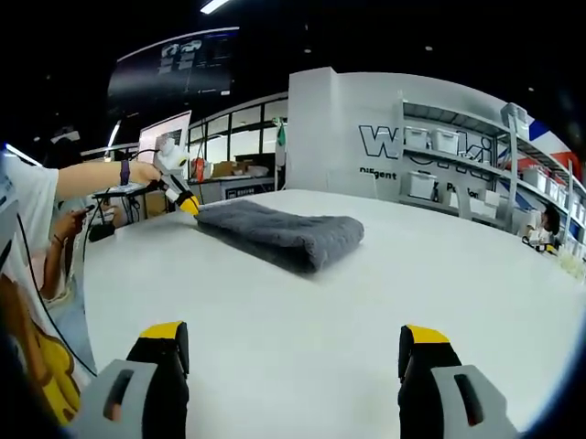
- How far is pixel x=364, y=178 from where the picture was taken? A rough figure will do.
- about 2.2 m
- Compute the depth of pixel x=398, y=298 in camera coordinates. A rough figure will do.
- about 0.2 m
- What's the extra depth of pixel x=373, y=145 beyond pixel x=144, y=168? A rough figure will do.
- about 1.8 m
- Let me know how far beyond pixel x=352, y=150 pixel x=243, y=166 sits along the viewing direction. A rough figure will do.
- about 0.6 m
